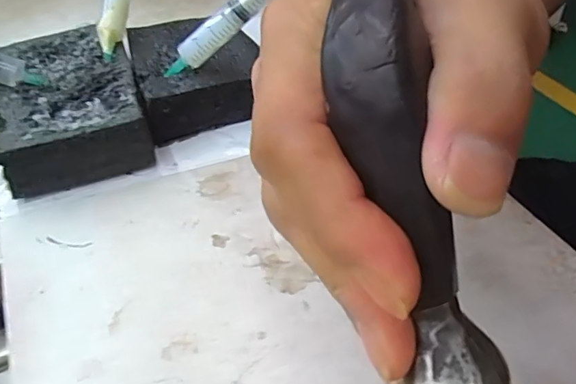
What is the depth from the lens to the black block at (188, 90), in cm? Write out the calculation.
Opposite edges: (130, 52), (258, 52)
True size parallel to the image plane ≈ 8.6 cm
Apparent size = 258 − 130 = 128 px
Focal length ≈ 520 px
Distance from the camera = focal length × true size / apparent size = 520 × 8.6 / 128 = 34.9 cm
